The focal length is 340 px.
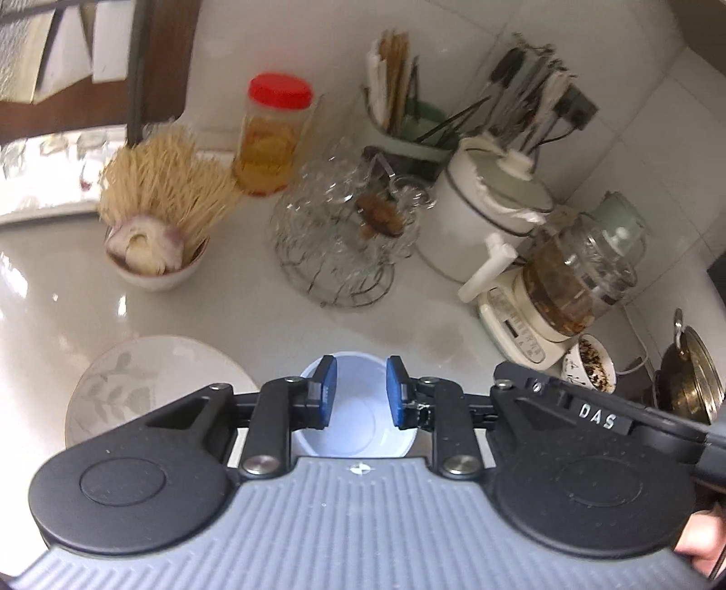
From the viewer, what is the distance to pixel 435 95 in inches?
21.18

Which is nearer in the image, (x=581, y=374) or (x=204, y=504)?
(x=204, y=504)

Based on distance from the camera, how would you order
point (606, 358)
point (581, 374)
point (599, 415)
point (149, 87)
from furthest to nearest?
1. point (606, 358)
2. point (581, 374)
3. point (149, 87)
4. point (599, 415)

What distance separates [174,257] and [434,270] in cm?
38.7

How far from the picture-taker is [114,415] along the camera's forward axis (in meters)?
0.22

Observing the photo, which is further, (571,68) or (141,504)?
(571,68)

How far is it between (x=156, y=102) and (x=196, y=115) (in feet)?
0.35

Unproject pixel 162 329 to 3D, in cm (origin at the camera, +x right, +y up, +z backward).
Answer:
(-21.0, -4.6, -31.1)

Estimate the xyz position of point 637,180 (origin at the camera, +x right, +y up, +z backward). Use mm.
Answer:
(822, 315, -732)

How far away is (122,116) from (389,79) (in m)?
0.35

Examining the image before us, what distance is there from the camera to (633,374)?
61.4 cm

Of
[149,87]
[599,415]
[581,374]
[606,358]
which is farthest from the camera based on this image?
[606,358]

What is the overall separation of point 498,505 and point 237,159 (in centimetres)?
51.0

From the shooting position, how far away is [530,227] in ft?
1.47

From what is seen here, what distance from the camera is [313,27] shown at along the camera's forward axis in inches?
14.88

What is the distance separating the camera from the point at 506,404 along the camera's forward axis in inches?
3.48

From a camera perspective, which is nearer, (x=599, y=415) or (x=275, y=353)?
(x=599, y=415)

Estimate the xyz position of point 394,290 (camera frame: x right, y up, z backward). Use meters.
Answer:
(0.044, -0.006, -0.475)

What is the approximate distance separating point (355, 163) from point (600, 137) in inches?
32.61

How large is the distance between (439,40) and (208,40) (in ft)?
1.18

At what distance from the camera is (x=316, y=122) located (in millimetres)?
460

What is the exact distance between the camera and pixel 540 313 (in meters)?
0.48

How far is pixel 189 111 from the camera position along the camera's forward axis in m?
0.42
